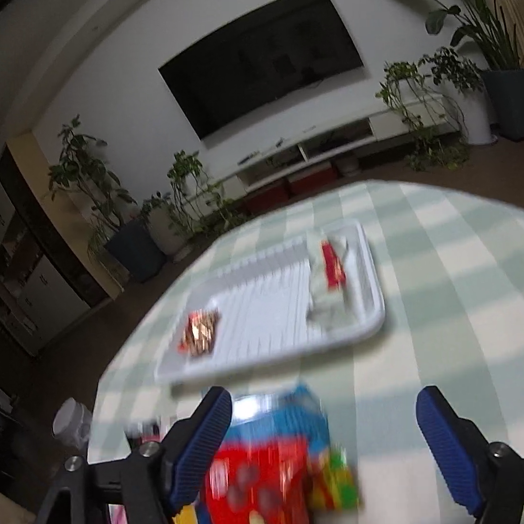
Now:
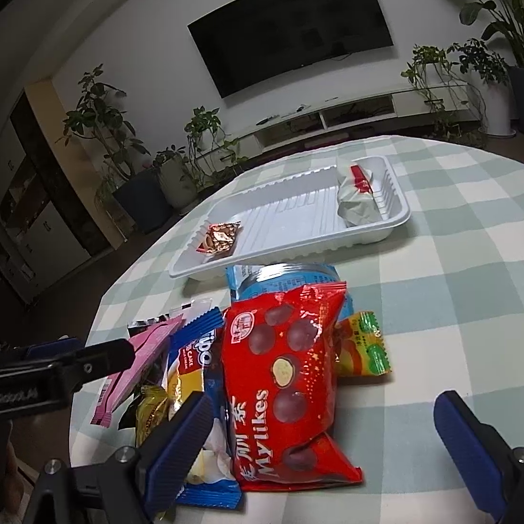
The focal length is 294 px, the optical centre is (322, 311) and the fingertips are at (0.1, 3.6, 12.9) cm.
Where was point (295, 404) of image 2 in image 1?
out of view
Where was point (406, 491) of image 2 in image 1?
out of view
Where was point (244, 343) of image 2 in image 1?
[223, 500]
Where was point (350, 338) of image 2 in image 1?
[321, 480]
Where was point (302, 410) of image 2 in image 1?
out of view
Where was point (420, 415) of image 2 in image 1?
out of view
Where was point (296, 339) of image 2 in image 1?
[265, 502]
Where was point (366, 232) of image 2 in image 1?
[338, 341]
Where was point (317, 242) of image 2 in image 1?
[289, 353]
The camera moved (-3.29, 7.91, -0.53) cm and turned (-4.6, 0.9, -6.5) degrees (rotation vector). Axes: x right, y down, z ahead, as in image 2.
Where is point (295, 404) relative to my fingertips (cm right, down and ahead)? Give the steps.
In image 1: out of view, so can't triangulate
Depth ≈ 13.8 cm
Right of the camera = (x - centre x) × depth / focal length = (295 - 322) × 13.8 / 294 = -1.3 cm
Down from the camera = (y - centre y) × depth / focal length = (404 - 311) × 13.8 / 294 = 4.4 cm
Offset = (right, down, depth) - fingertips = (-1.3, 4.4, 13.8) - (0.1, 3.6, 12.9) = (-1.4, 0.8, 0.9) cm
If I closed now, would that point be between the fingertips? maybe
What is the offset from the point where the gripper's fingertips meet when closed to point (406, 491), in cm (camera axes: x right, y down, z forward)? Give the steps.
In image 1: out of view, so can't triangulate
Depth ≈ 12.8 cm
Right of the camera ≈ 4.4 cm
Down from the camera ≈ 9.4 cm
Offset = (right, down, depth) - fingertips = (4.4, 9.4, 12.8) - (0.1, 3.6, 12.9) = (4.3, 5.8, -0.1) cm
If I closed now, would that point be between the fingertips? no
